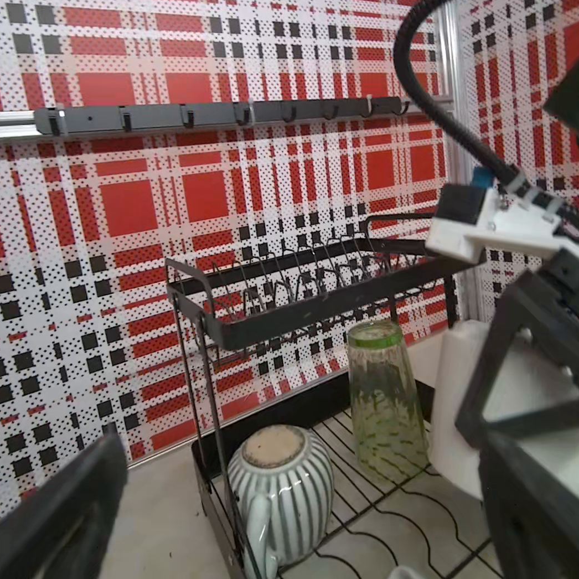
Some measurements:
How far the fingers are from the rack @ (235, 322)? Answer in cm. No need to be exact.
15 centimeters

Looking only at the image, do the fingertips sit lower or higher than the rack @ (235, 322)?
lower

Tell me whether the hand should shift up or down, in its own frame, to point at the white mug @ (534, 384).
down

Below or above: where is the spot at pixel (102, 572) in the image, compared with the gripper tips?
below

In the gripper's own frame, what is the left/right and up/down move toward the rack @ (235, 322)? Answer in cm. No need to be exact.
left by 4 centimeters and down by 6 centimeters

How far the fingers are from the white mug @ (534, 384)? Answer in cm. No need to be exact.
15 centimeters

